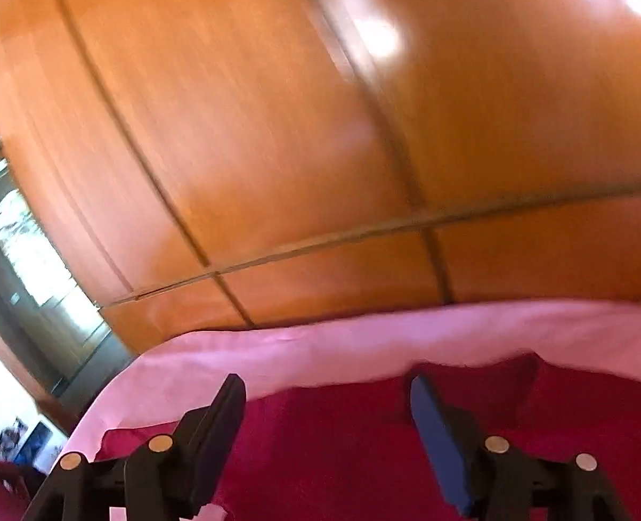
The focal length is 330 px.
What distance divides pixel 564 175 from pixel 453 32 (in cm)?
17.0

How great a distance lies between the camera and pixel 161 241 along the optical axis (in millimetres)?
531

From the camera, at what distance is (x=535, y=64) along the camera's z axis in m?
0.207

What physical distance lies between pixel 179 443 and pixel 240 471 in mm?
262

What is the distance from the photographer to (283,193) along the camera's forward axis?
0.396m

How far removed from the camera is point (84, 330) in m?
2.758

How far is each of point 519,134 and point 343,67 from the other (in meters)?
0.179

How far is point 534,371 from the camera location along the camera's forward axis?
0.712 feet

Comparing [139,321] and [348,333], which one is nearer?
[348,333]

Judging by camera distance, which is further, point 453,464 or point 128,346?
point 128,346

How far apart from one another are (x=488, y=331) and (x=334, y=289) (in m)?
0.215

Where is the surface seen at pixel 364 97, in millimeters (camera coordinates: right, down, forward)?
(42, -163, 296)

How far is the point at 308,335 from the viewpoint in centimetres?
44.2

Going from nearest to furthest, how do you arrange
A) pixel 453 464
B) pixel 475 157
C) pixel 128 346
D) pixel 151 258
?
pixel 453 464 → pixel 475 157 → pixel 151 258 → pixel 128 346

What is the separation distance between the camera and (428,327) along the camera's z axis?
0.351 metres

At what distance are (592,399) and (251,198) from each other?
0.426 meters

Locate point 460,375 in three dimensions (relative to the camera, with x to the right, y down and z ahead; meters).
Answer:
(0.127, 0.102, 0.264)

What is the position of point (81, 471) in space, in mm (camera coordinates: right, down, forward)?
(-59, 49, 51)

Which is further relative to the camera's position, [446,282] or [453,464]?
[446,282]

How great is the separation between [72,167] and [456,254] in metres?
0.711

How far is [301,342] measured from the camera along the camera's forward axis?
0.439 metres

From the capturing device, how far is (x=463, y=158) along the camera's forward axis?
0.290 meters

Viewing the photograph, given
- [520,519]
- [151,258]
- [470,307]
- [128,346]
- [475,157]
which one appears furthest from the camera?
[128,346]
